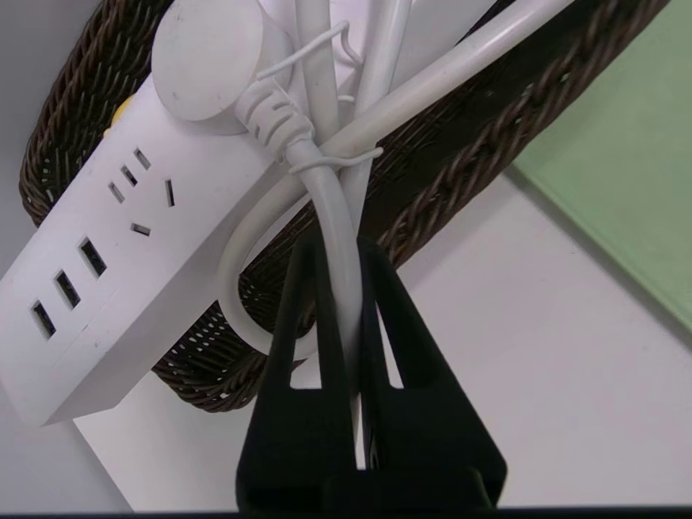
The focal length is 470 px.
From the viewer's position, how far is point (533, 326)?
0.900 feet

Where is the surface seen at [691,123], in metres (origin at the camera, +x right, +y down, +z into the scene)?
(0.166, -0.066, 0.240)

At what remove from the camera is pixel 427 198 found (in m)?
0.19

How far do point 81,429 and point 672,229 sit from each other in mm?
479

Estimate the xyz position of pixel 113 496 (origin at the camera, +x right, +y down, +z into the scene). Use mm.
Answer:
(-215, 219, 406)

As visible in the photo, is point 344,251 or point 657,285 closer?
point 344,251

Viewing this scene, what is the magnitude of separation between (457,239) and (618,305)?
0.09 m

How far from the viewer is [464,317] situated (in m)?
0.29

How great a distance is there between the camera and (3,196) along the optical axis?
28.1 centimetres

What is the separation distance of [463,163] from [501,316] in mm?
129

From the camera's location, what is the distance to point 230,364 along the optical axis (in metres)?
0.24

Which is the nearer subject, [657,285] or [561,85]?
[561,85]

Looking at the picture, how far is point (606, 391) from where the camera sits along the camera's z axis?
0.26 metres

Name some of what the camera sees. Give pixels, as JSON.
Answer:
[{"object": "round plug", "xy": [202, 60]}]

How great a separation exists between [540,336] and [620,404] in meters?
0.05

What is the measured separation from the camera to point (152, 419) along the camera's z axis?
1.256 feet

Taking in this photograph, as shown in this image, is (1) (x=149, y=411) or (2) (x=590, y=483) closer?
(2) (x=590, y=483)

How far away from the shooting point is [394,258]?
0.19 m
